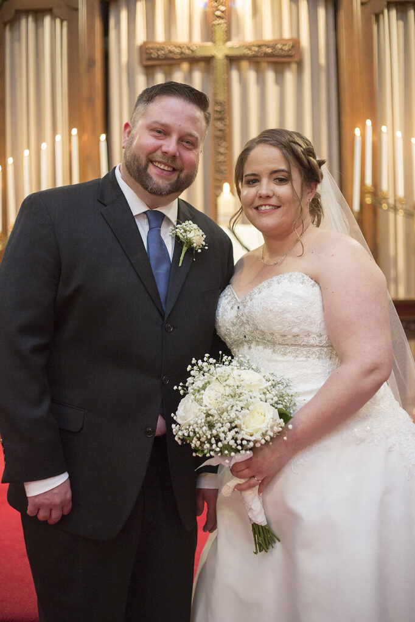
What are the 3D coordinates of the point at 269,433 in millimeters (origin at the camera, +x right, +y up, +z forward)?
(178, -353, 1664)

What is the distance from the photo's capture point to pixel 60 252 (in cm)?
182

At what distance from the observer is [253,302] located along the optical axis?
2.10 metres

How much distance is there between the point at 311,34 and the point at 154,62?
1315 mm

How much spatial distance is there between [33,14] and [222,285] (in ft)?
12.4

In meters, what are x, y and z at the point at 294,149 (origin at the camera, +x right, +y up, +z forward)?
(0.32, 0.59, 2.12)

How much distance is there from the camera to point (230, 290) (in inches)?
90.0

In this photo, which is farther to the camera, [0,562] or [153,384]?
[0,562]

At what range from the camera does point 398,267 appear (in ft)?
15.5

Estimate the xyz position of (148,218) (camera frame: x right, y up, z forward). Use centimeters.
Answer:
(-21, 33, 205)

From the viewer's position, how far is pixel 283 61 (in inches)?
184

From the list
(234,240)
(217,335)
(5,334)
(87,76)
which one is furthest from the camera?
(87,76)

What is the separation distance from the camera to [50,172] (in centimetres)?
488

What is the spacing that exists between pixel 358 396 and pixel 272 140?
3.26 ft

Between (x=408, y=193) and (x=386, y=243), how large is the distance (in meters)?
0.46

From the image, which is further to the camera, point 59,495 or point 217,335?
point 217,335

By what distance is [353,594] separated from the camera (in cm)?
177

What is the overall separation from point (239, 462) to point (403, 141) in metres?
3.77

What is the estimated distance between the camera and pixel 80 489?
1854mm

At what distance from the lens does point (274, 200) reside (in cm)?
212

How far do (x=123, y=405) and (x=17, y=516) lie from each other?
161cm

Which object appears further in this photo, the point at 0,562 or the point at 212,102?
the point at 212,102

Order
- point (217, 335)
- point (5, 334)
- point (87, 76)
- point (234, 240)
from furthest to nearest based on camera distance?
1. point (87, 76)
2. point (234, 240)
3. point (217, 335)
4. point (5, 334)
